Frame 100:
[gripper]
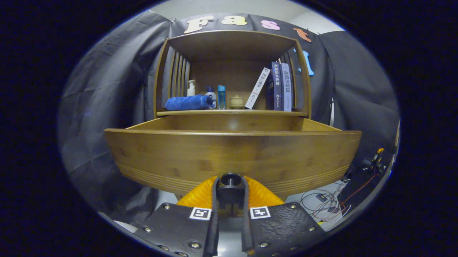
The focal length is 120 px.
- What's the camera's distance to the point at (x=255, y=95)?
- It's roughly 0.496 meters from the lens.
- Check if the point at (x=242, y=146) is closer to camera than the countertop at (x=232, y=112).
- Yep
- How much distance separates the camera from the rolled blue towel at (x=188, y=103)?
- Close to 0.379 meters.
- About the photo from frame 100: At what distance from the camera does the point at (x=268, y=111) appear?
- 0.346 meters or so.
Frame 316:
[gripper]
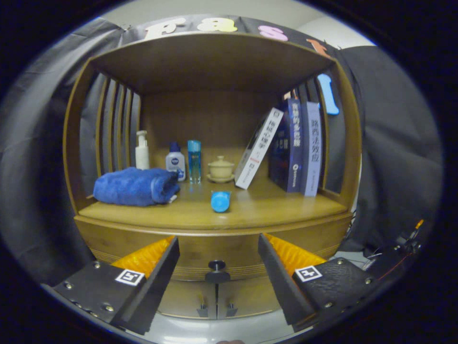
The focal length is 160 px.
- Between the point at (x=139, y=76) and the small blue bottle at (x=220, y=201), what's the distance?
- Close to 0.433 meters.
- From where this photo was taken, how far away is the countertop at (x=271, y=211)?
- Its depth is about 0.265 meters.
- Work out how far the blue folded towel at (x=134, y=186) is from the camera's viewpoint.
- The blue folded towel at (x=134, y=186) sits about 0.244 meters away.
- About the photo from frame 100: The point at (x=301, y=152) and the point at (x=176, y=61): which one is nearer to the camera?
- The nearer one is the point at (x=301, y=152).
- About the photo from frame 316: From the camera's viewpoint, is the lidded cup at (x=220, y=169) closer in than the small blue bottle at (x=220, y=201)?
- Nope
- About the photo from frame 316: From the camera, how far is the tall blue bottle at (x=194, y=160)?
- About 0.450 meters from the camera.
